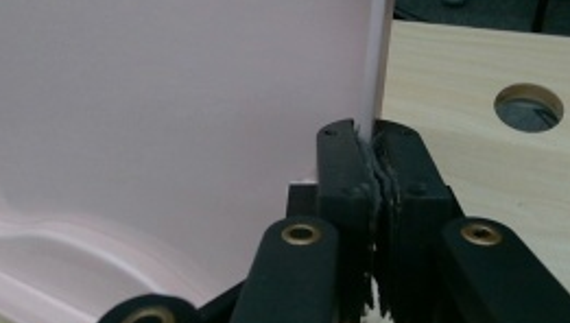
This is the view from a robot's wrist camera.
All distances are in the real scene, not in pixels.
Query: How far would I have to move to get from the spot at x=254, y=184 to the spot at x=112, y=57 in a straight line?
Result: It's about 7.8 centimetres.
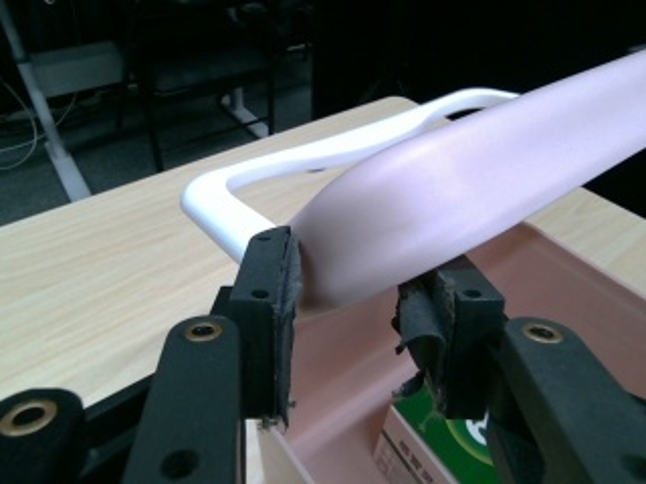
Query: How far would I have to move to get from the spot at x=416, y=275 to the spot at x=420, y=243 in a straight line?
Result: It's about 0.8 centimetres.
